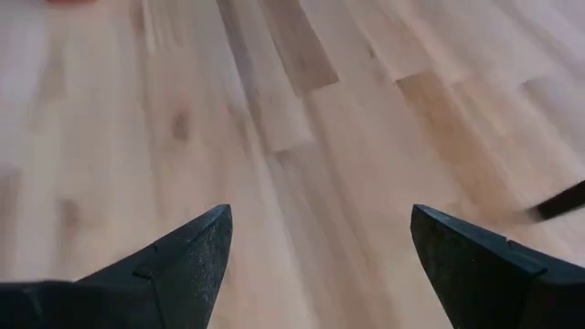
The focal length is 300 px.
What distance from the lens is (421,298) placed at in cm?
18.9

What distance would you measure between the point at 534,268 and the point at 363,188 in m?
0.163

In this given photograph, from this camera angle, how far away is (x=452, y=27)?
0.284 metres

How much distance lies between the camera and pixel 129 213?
0.239 m

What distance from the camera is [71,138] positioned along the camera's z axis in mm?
280

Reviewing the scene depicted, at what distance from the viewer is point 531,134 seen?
0.747 feet

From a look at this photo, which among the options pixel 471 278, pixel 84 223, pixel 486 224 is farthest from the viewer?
pixel 84 223

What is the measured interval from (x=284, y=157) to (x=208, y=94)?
10.4 centimetres

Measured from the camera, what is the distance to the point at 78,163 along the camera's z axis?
0.874 ft

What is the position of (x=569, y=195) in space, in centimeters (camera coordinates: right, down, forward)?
(16.9, 1.9, 18.2)

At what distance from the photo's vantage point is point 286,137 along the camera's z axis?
9.94 inches

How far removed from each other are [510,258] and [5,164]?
0.383m

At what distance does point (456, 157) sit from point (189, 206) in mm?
211

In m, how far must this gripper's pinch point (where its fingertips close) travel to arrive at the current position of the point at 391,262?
0.116

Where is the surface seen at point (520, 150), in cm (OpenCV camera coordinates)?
(16.9, -1.1, 22.3)

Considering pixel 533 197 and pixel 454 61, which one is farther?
pixel 454 61

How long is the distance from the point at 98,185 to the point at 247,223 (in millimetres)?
140

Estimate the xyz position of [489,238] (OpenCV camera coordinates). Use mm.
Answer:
(50, 19, 77)

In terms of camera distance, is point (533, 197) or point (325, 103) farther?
point (325, 103)

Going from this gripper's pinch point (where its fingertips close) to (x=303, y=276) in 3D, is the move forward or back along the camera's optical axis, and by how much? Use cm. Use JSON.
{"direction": "forward", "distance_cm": 9.4}

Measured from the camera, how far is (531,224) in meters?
0.200

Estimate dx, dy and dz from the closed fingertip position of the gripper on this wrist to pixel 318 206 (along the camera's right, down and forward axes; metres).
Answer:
(0.005, 0.013, 0.114)

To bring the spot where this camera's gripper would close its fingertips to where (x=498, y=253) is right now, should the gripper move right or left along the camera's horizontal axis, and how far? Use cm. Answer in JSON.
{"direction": "right", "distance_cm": 3.6}

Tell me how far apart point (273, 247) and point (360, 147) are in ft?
0.339

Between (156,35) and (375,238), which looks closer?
(375,238)

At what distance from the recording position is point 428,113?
0.809 feet

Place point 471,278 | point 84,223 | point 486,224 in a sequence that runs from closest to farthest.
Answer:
point 471,278
point 486,224
point 84,223
